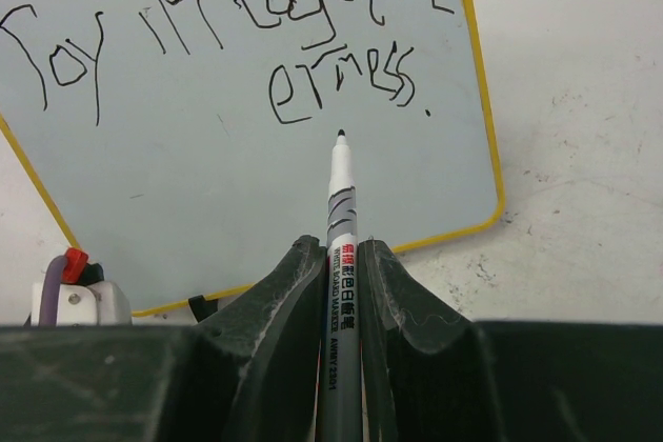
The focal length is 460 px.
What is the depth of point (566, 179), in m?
0.402
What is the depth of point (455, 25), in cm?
31.1
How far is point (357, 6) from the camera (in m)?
0.306
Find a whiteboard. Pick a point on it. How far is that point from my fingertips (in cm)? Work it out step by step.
Where the fingertips would meet: at (340, 244), depth ≈ 14.9 cm
Whiteboard: at (175, 58), depth ≈ 31.6 cm
Ahead = object depth - fingertip depth = 31.6 - 14.9 = 16.7 cm
Right of the fingertips ≈ -11.8 cm
Down from the fingertips ≈ -10.9 cm
Straight-line distance = √(ahead² + right² + down²) = √(16.7² + (-11.8)² + (-10.9)²) = 23.2 cm
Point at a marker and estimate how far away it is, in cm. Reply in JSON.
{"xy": [339, 407], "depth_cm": 9.5}
